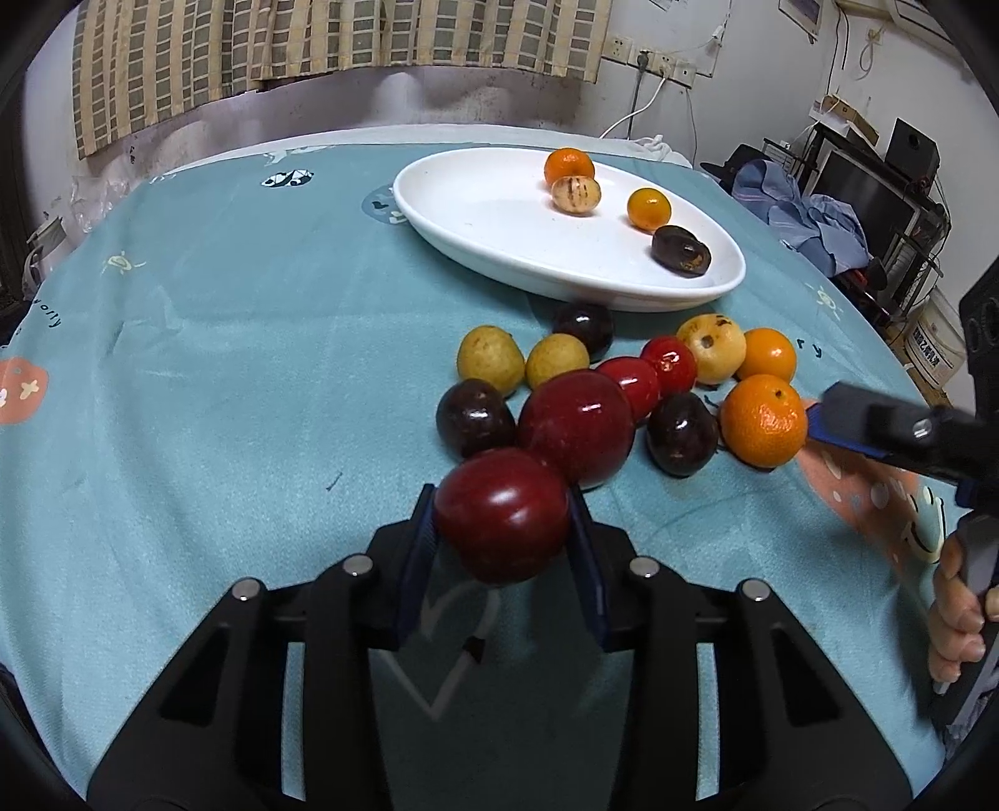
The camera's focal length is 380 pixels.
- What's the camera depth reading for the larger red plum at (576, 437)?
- Roughly 11.5 centimetres.
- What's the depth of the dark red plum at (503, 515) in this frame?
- Roughly 9.1 centimetres.
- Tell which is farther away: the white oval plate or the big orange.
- The white oval plate.
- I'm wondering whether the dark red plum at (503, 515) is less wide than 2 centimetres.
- No.
